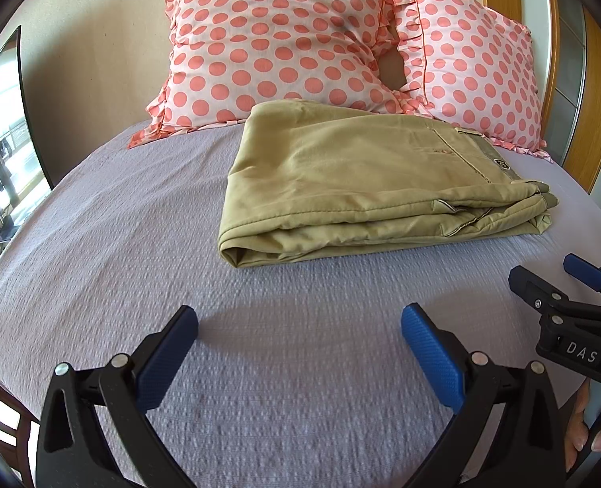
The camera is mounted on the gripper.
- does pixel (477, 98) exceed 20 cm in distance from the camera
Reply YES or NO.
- YES
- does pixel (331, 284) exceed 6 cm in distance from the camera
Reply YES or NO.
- YES
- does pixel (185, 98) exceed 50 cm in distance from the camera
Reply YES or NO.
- NO
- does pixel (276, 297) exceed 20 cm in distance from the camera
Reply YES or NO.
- NO
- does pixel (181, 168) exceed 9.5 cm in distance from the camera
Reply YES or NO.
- YES
